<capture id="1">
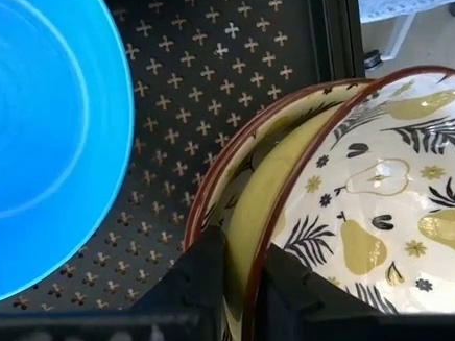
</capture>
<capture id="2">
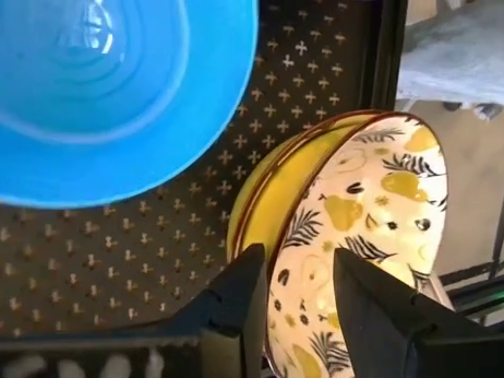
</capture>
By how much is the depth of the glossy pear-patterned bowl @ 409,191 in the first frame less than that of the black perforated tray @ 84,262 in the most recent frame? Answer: 3.1cm
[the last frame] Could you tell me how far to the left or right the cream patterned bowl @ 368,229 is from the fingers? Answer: right 4.0cm
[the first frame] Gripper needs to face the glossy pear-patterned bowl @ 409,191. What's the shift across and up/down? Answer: right 7.1cm; up 0.7cm
